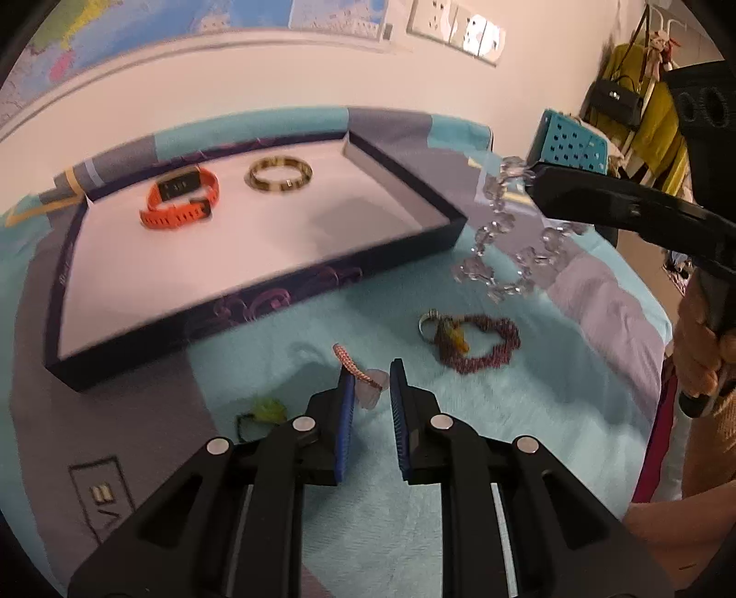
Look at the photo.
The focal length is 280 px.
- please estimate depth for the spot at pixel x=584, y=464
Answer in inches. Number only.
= 4.7
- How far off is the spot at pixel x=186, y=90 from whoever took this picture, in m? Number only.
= 0.200
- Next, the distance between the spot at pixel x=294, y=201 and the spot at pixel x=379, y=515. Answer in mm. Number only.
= 226
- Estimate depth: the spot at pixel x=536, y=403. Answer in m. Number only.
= 0.146
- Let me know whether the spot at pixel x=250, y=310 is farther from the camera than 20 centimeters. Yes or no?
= no
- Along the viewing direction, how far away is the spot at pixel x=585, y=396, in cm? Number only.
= 15.3
